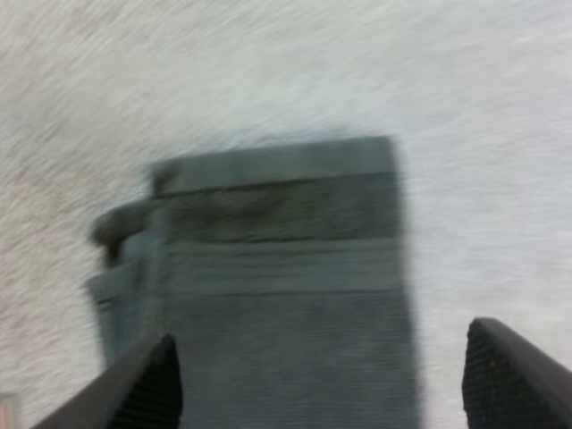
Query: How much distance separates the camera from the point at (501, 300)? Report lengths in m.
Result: 0.273m
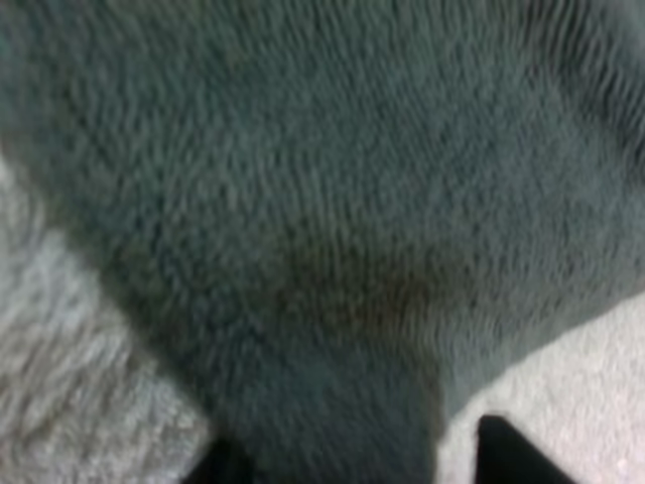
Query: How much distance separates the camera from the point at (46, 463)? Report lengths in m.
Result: 0.090m
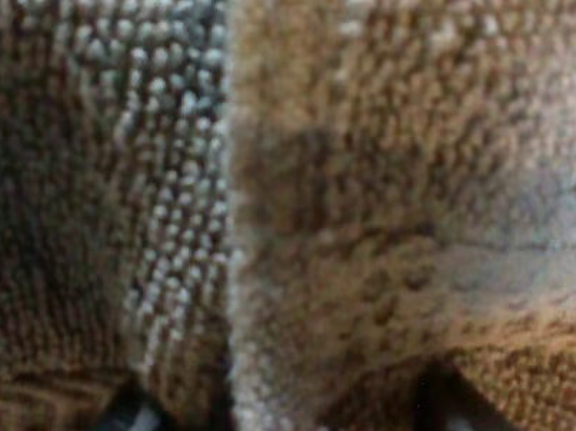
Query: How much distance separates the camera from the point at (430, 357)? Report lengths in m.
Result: 0.126m
